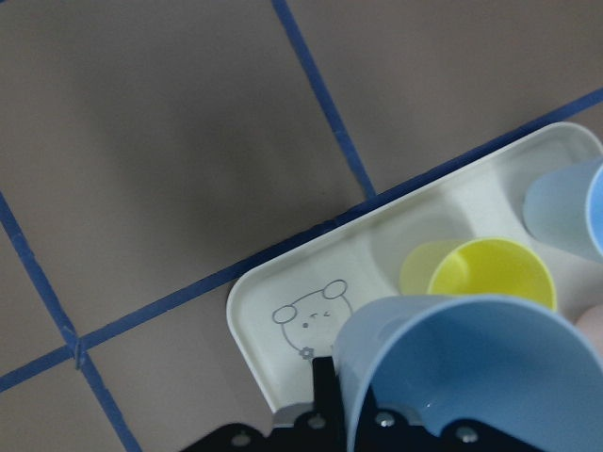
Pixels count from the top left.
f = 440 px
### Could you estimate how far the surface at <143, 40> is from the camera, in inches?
11.8 in.

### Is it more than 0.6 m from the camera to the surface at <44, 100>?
No.

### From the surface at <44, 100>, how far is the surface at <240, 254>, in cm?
16.8 cm.

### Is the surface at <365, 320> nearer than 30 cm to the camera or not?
Yes.

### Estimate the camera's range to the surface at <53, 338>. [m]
0.310 m.

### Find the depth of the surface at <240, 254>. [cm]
31.8 cm.

